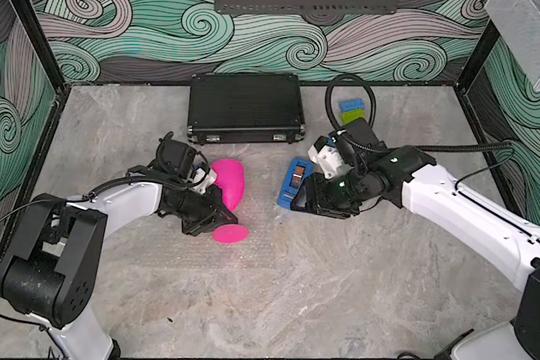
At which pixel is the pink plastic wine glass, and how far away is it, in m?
(230, 174), 0.934 m
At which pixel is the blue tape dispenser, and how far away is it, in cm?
(300, 169), 99.6 cm
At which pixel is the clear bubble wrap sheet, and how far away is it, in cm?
(165, 257), 89.6 cm
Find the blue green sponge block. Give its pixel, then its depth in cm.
(351, 111), 115.2 cm
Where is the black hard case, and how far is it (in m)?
(263, 97), 1.169 m
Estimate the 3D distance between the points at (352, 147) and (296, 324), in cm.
38.6
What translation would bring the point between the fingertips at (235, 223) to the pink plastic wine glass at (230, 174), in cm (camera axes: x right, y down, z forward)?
-1.1, -9.7, 4.3
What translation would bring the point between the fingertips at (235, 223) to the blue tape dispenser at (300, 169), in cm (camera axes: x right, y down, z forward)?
15.0, -10.2, 10.5
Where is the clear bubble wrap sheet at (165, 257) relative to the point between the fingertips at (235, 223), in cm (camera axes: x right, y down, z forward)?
-14.7, 7.3, 0.5
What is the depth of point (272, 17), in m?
1.098
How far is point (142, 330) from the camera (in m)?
0.815
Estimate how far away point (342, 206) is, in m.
0.730
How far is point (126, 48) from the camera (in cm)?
117.1
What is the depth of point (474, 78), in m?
1.230
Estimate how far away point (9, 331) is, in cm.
81.2
